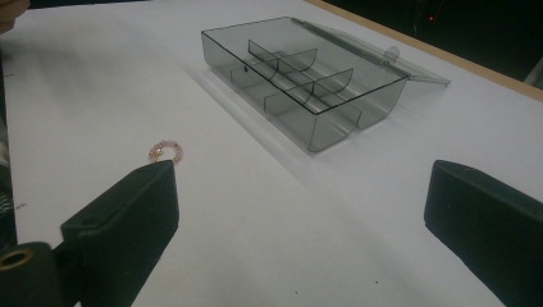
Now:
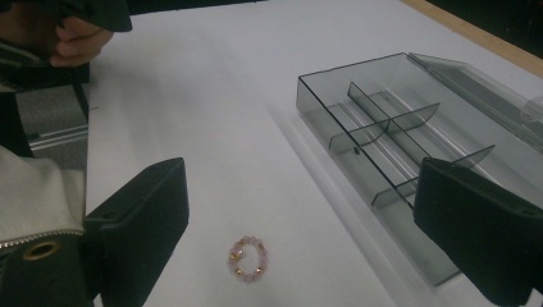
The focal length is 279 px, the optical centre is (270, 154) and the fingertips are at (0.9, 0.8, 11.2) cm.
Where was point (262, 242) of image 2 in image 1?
[178, 143]
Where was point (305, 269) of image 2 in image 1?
[214, 156]
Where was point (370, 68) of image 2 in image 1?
[263, 29]
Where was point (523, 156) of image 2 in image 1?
[368, 71]
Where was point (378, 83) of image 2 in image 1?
[273, 44]
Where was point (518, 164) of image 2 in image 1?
[367, 78]
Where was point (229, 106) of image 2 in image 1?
[147, 67]
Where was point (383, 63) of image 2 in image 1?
[272, 25]
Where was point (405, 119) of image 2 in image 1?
[293, 63]
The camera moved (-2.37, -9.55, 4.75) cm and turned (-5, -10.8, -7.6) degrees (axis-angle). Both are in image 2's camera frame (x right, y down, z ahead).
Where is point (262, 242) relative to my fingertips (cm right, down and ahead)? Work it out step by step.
In image 1: (178, 143)
Lens distortion: small
Without the rotation = (178, 143) rotated by (5, 10.8, 7.6) degrees = (237, 111)
Disparity in y = 111 - 242 = -131 px
Pixels from centre = 111 - 154 = -43 px
Depth = (focal length × move down - pixels from centre × move ahead) / disparity = (279 × (-9.55) - (-43) × 4.75) / (-131) = (-2664.45 - (-204.25)) / (-131) = -2460.2 / (-131) = 18.8 cm
Right of the camera = (x - centre x) × depth / focal length = (262 - 270) × 18.8 / 279 = -0.5 cm
Down from the camera = (y - centre y) × depth / focal length = (242 - 154) × 18.8 / 279 = 5.9 cm
Offset = (right, down, depth) - fingertips = (-0.5, 5.9, 18.8) - (0.9, 0.8, 11.2) = (-1.4, 5.1, 7.6) cm
Between the fingers? no
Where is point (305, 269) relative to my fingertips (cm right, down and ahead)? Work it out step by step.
In image 1: (214, 156)
Lens distortion: small
Without the rotation = (214, 156) rotated by (5, 10.8, 7.6) degrees = (269, 128)
Disparity in y = 128 - 269 = -141 px
Pixels from centre = 128 - 154 = -26 px
Depth = (focal length × move down - pixels from centre × move ahead) / disparity = (279 × (-9.55) - (-26) × 4.75) / (-141) = (-2664.45 - (-123.5)) / (-141) = -2540.95 / (-141) = 18.0 cm
Right of the camera = (x - centre x) × depth / focal length = (305 - 270) × 18.0 / 279 = 2.3 cm
Down from the camera = (y - centre y) × depth / focal length = (269 - 154) × 18.0 / 279 = 7.4 cm
Offset = (right, down, depth) - fingertips = (2.3, 7.4, 18.0) - (0.9, 0.8, 11.2) = (1.4, 6.6, 6.8) cm
Between the fingers? no
